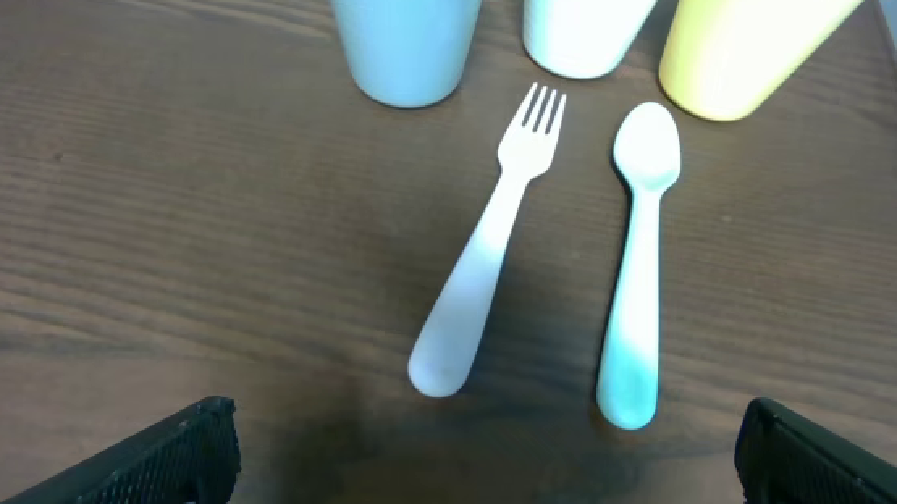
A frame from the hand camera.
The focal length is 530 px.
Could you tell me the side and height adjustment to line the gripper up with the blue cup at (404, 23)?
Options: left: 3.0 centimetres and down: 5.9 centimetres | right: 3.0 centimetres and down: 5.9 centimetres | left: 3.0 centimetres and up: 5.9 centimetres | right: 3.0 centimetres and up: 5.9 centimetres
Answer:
left: 3.0 centimetres and up: 5.9 centimetres
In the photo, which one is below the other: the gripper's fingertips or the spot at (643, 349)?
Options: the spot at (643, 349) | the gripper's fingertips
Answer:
the gripper's fingertips
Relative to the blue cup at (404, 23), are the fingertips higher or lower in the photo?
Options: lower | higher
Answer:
lower
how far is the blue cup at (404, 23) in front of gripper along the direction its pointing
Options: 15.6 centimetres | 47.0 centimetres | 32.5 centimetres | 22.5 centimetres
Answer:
15.6 centimetres
